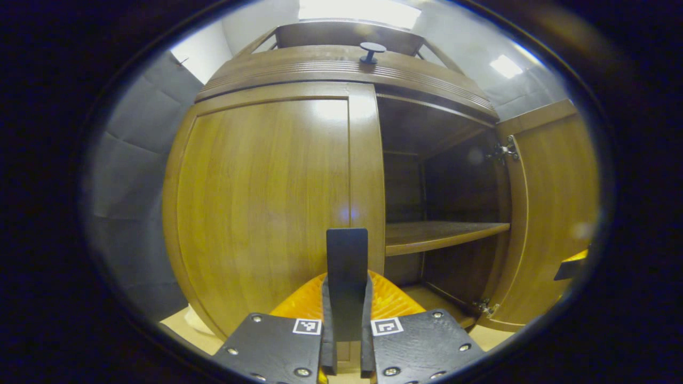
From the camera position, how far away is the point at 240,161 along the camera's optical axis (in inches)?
6.83

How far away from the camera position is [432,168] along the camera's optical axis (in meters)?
0.543

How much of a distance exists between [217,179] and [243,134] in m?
0.071

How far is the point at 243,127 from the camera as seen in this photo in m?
0.179

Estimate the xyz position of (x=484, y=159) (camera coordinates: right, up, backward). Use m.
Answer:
(0.341, 0.092, -0.291)

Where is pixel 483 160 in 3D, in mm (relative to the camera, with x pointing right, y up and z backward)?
(341, 90, -297)

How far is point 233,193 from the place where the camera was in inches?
6.63

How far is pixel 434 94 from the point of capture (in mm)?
209

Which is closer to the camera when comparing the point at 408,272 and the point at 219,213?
the point at 219,213

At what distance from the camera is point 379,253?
0.553 feet

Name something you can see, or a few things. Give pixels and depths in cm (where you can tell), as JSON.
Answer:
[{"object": "wooden shoe cabinet", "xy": [341, 66], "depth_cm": 19.7}, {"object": "shelf", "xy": [443, 234]}, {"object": "dark knob", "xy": [372, 50]}]

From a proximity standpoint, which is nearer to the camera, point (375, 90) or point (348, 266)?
point (348, 266)

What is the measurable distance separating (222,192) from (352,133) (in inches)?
6.82

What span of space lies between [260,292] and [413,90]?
0.389 metres

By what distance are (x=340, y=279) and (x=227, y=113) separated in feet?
0.893

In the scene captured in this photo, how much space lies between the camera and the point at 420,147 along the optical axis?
465mm

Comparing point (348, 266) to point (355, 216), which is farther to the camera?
point (355, 216)

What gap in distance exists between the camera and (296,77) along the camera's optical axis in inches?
7.46
